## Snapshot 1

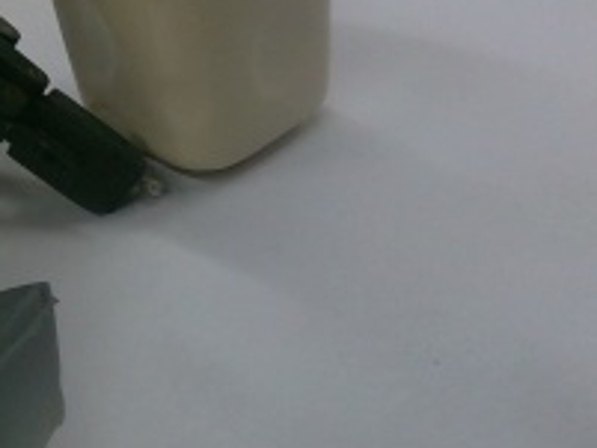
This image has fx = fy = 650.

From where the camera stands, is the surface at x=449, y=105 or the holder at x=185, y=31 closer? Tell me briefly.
Going with the holder at x=185, y=31.
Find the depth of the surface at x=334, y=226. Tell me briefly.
Around 215mm.
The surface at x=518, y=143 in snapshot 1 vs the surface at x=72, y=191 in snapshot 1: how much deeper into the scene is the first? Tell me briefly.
36mm more distance.
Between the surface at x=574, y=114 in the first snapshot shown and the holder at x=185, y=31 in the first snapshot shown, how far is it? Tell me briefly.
Roughly 162mm.
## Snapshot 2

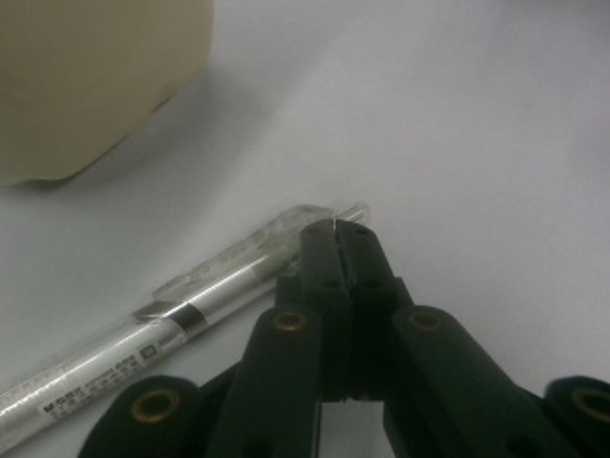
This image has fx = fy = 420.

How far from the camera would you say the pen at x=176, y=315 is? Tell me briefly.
92mm, roughly.
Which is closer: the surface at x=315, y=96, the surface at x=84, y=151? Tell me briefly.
That would be the surface at x=84, y=151.
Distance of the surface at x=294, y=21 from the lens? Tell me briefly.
About 160mm from the camera.
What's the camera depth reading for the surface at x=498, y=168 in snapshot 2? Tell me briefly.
145mm from the camera.
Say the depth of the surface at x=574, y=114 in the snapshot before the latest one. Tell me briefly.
That's 266mm.
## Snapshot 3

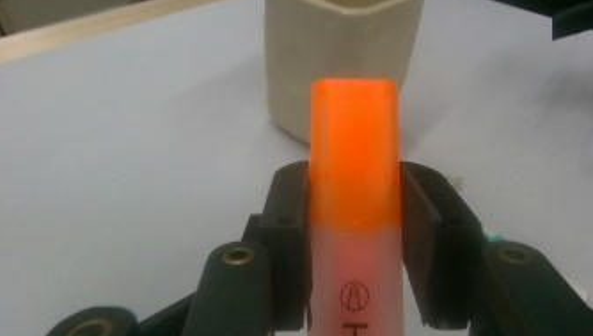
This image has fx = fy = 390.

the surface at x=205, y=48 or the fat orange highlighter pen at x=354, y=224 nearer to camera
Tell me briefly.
Should be the fat orange highlighter pen at x=354, y=224.
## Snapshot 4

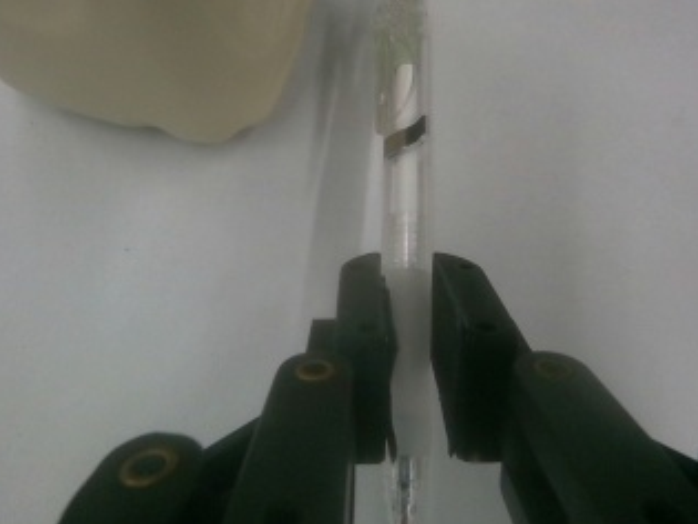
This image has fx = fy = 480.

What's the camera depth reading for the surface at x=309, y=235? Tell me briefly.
The camera is 138mm from the surface at x=309, y=235.
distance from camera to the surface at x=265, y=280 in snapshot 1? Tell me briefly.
Maybe 196mm.
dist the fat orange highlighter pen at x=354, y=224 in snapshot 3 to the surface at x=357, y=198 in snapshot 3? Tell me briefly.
Close to 6mm.
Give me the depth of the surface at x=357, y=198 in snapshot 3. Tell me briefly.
88mm, roughly.
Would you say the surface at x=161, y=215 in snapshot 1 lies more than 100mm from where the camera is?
Yes
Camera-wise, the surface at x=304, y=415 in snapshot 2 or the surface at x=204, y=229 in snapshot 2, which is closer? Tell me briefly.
The surface at x=304, y=415 in snapshot 2 is closest.
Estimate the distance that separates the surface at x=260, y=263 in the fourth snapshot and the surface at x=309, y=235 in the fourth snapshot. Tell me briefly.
Just about 16mm.
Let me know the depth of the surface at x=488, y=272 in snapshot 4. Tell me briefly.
Depth: 139mm.
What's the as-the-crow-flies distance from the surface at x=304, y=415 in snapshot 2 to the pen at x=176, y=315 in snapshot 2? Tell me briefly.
It's about 51mm.
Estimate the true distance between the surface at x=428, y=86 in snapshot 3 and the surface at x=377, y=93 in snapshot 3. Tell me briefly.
Roughly 286mm in a straight line.
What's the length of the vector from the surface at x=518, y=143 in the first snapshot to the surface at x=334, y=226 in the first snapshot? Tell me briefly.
Roughly 87mm.
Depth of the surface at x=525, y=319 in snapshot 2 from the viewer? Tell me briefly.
The depth is 120mm.
